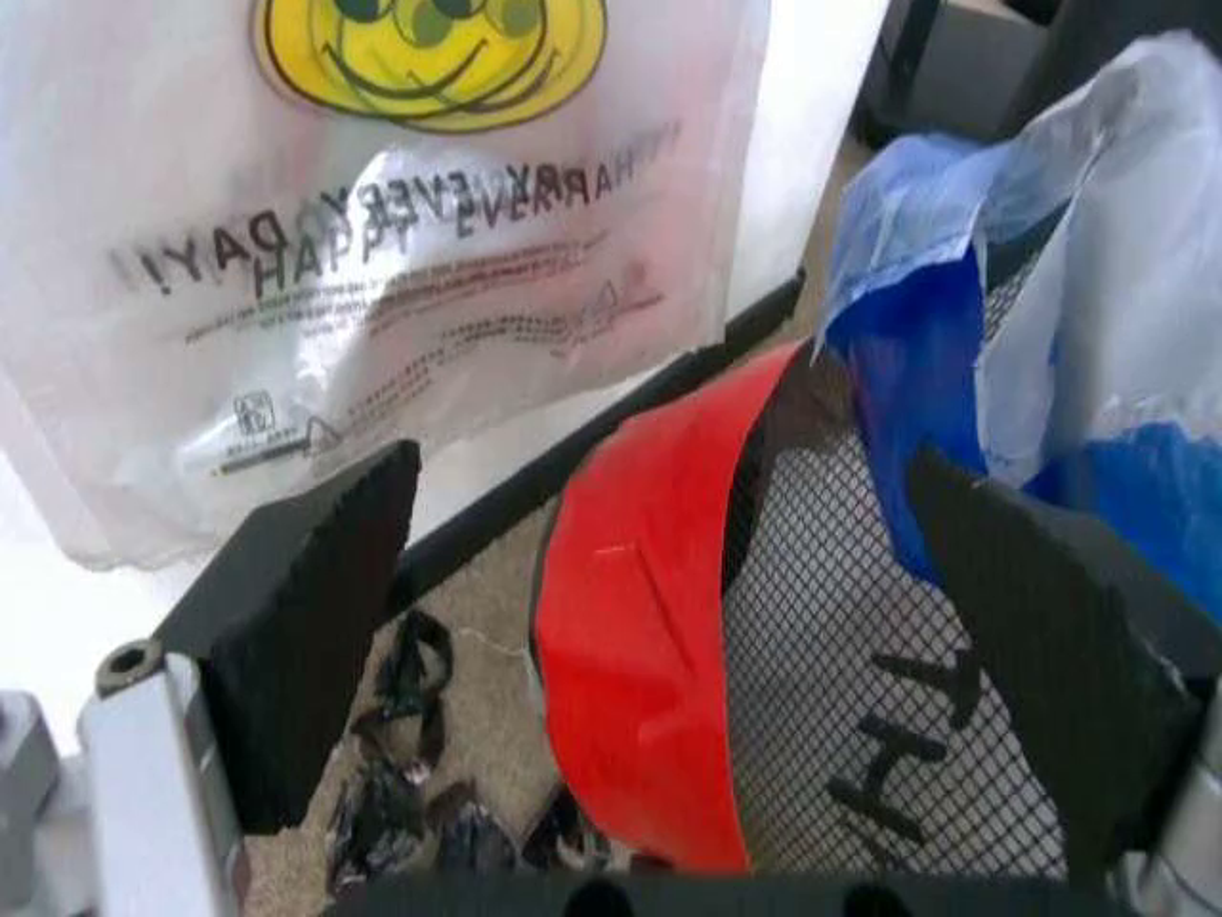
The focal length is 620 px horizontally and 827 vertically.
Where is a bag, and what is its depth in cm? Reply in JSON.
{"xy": [319, 230], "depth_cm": 25.8}
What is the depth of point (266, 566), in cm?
8.4
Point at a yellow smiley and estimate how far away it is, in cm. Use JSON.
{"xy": [426, 65], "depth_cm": 25.1}
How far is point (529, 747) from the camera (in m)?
0.484
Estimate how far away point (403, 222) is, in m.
0.273
